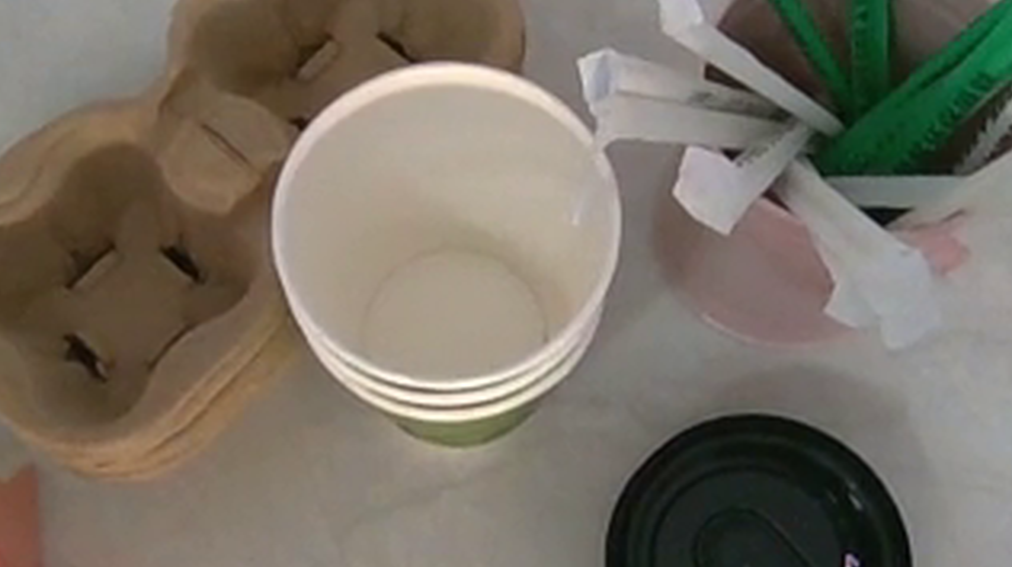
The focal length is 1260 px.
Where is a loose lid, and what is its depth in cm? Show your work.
Pixel: (757, 565)
Edges: (606, 565), (911, 565)
Span in the image = 911 - 606 = 305 px
Physical span ≈ 9.1 cm
Distance = focal length * physical span / span in the image = 1260 * 9.1 / 305 = 37.6 cm
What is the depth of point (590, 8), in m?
0.496
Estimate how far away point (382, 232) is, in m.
0.395
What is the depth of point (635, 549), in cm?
39.8
